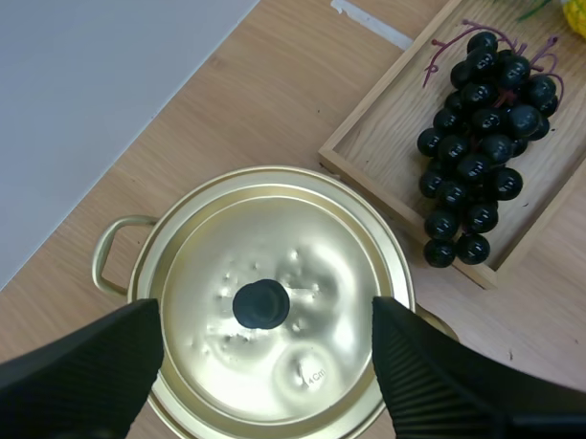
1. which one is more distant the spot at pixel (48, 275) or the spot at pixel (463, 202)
the spot at pixel (48, 275)
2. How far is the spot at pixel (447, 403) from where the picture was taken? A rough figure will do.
6cm
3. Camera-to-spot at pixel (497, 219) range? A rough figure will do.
23cm
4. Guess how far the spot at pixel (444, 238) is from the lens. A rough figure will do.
23cm
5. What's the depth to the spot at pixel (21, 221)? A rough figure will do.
34cm
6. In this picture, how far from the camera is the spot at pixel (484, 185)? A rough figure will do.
24cm
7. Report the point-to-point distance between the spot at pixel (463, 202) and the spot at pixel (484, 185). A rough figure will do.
2cm
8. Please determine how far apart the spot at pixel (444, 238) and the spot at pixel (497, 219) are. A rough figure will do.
3cm
